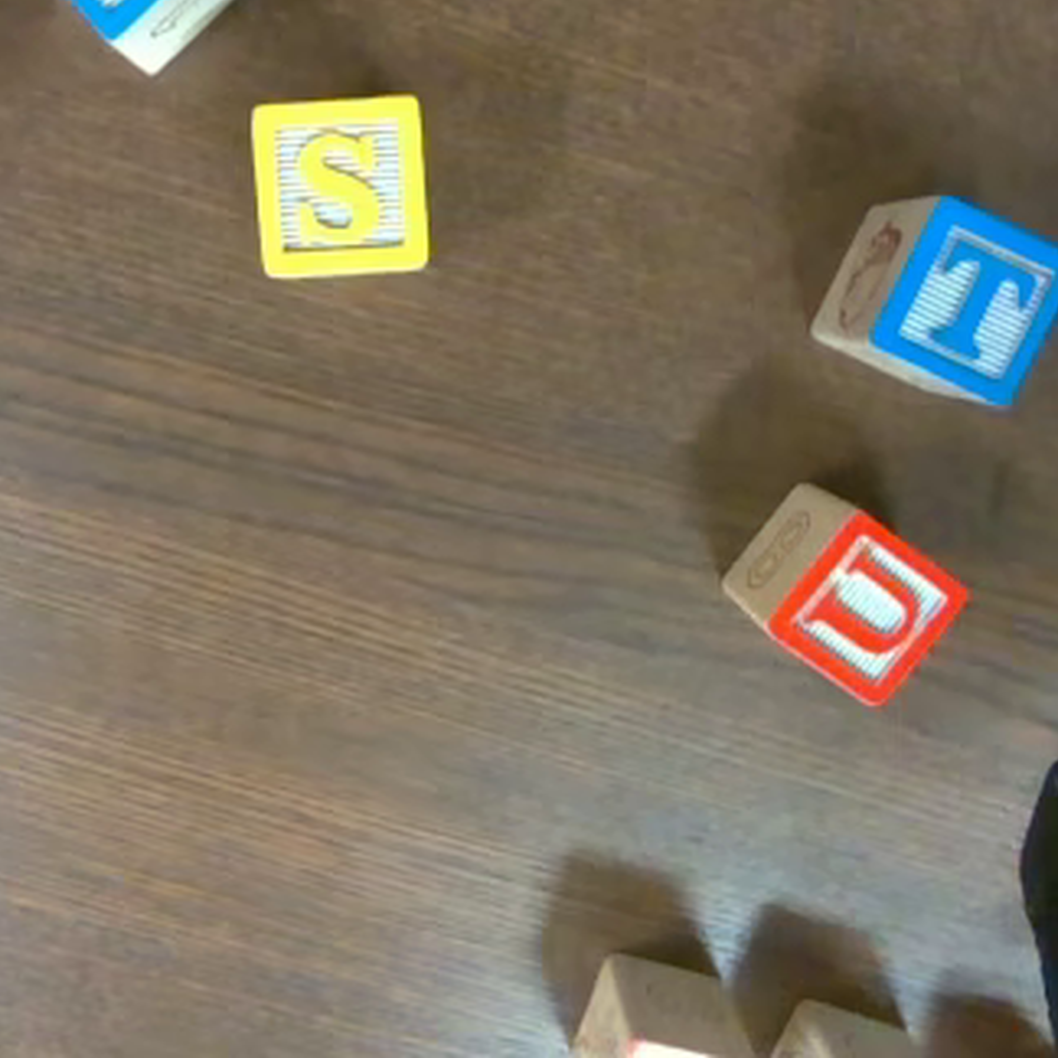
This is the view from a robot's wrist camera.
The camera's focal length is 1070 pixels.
Any idea how wide the cube at [948, 292] is? Tell me briefly. The real width of the cube at [948, 292] is roughly 1.6 in.
How far back from the lens is the cube at [948, 292]? Tell me briefly. Measured from the camera, the cube at [948, 292] is 7.7 in away.
